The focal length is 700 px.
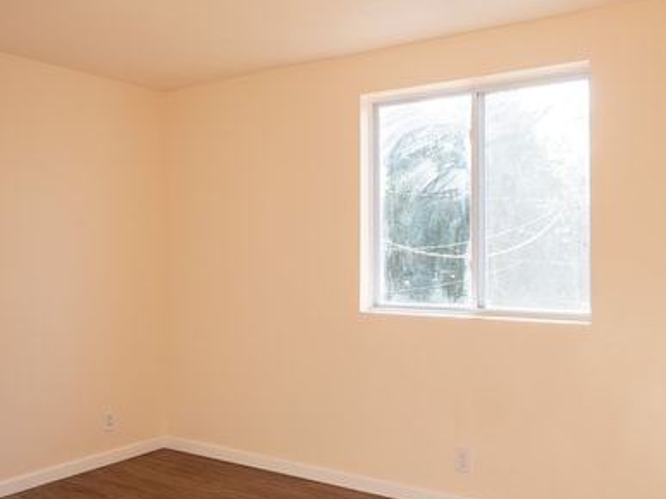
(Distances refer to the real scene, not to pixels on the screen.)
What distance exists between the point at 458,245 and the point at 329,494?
1661mm

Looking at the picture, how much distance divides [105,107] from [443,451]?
312 cm

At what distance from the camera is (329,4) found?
3.39m

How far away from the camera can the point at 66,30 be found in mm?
3650

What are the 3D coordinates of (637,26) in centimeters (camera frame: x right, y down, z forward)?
(145, -107, 355)

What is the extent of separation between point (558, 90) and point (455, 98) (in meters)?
0.58

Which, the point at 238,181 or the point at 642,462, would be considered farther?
the point at 238,181

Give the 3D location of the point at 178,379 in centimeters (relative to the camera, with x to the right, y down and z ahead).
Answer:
(-115, 96, 514)

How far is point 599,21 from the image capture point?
364 centimetres

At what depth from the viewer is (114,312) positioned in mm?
4819

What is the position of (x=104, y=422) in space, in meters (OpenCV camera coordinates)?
(-1.57, 1.19, 4.71)

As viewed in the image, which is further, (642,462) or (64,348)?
(64,348)

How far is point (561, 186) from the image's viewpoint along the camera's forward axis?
12.7 ft

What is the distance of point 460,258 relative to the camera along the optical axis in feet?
13.7

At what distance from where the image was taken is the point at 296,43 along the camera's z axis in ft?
13.3

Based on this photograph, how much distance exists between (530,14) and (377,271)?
1.70m

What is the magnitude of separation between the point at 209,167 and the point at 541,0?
8.15 ft

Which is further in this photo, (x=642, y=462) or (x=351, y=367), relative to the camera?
(x=351, y=367)

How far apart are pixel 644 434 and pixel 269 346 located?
2.25m

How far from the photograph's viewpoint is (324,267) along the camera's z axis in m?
4.48

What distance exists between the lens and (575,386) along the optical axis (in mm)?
3706
